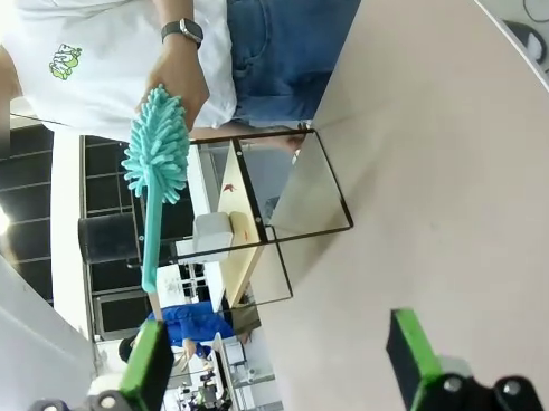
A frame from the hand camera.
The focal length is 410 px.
**Question:** Which is nearest the camera out of the spot at pixel (75, 45) and the spot at pixel (479, 174)?
**Answer:** The spot at pixel (479, 174)

**Question:** Which object, the spot at pixel (90, 226) or the spot at pixel (311, 375), has more distance to the camera?
**Answer:** The spot at pixel (311, 375)

**Question:** Verify: the spot at pixel (286, 80) has smaller depth from the camera than the spot at pixel (535, 145). Return a boolean.
**Answer:** False

**Question:** The spot at pixel (319, 267) is how far from the camera?
**Answer:** 81.2 centimeters

**Question:** What distance separates the spot at pixel (479, 174) from the spot at pixel (311, 375)?
**Answer:** 72.8 centimeters

**Question:** How far off is the spot at pixel (535, 145) from the spot at pixel (286, 80)?
**Answer:** 64.1 centimeters

